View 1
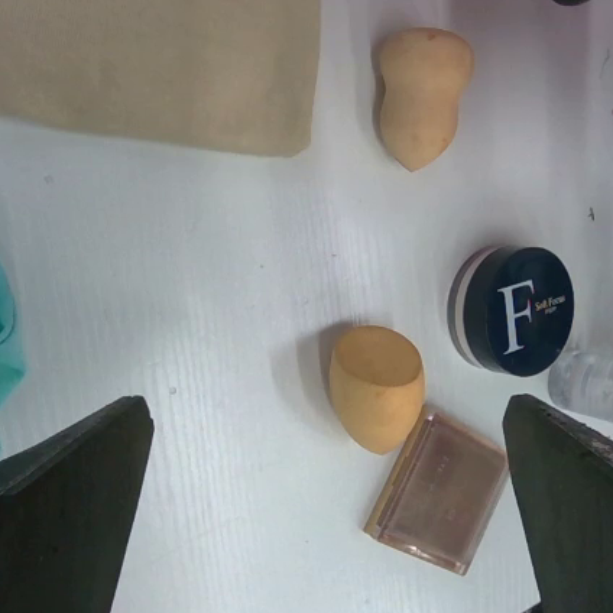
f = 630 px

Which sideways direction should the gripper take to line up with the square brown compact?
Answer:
right
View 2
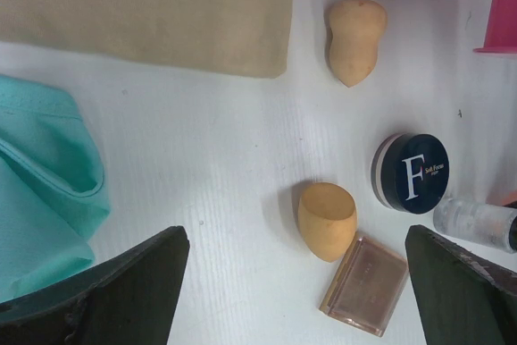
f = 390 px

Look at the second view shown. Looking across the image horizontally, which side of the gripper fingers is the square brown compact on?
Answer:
right
